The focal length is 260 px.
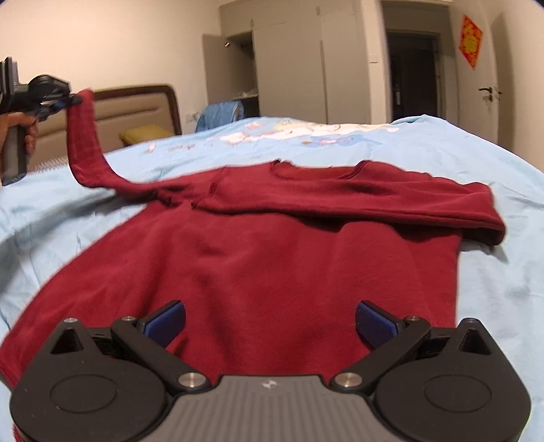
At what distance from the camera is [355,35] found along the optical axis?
91.69 inches

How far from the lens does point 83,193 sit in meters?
0.504

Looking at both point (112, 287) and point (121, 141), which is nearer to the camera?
point (112, 287)

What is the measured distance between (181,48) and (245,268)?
3.199 metres

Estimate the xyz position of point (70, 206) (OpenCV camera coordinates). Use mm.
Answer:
(-393, -36, 410)

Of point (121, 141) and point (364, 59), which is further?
point (364, 59)

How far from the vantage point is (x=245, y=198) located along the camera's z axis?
1.021 feet

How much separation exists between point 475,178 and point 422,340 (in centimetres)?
41.6

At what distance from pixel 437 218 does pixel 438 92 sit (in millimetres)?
4569

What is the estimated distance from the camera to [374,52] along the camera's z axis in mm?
2333

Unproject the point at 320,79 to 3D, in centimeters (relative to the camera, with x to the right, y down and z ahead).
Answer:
(55.5, -162.5, 270.7)

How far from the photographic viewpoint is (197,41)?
2626 mm

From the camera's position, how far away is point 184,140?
1.296m

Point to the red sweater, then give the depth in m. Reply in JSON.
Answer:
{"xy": [261, 270], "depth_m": 0.193}

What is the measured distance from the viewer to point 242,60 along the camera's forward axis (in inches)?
133.39

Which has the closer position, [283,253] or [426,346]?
[426,346]

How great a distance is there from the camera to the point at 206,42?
108.27 inches

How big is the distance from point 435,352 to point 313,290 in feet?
0.366
